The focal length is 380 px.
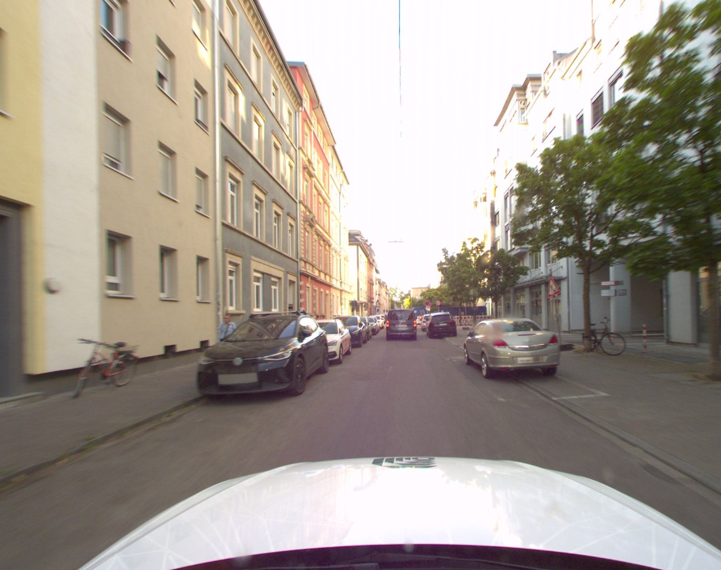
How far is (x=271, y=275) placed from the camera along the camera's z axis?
1967 cm

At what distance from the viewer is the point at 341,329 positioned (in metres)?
13.4

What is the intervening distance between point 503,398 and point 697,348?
34.4ft

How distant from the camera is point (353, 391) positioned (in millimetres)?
7574

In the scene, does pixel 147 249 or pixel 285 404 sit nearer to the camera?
pixel 285 404

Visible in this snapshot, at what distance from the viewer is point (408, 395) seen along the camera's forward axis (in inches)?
279

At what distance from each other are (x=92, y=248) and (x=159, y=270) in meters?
2.21

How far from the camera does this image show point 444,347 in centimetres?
1779

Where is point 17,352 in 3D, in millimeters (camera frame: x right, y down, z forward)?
(-5705, 1155, 6982)

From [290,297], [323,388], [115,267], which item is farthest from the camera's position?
[290,297]

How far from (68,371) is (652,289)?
26756mm

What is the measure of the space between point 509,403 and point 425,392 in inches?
66.3

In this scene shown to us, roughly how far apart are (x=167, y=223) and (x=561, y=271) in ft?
71.2

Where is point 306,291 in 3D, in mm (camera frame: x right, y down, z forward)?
(-3440, 477, 25965)

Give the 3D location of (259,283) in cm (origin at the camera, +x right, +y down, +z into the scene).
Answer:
(-560, 0, 2238)

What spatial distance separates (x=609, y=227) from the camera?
33.9ft

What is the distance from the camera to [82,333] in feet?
26.6

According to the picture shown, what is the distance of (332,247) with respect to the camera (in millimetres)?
36843

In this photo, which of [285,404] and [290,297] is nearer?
[285,404]

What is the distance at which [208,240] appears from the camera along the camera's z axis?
43.6 ft

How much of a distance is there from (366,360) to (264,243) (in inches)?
339

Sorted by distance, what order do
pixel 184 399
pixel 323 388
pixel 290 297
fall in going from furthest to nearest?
pixel 290 297 > pixel 323 388 > pixel 184 399

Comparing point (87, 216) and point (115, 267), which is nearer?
point (87, 216)
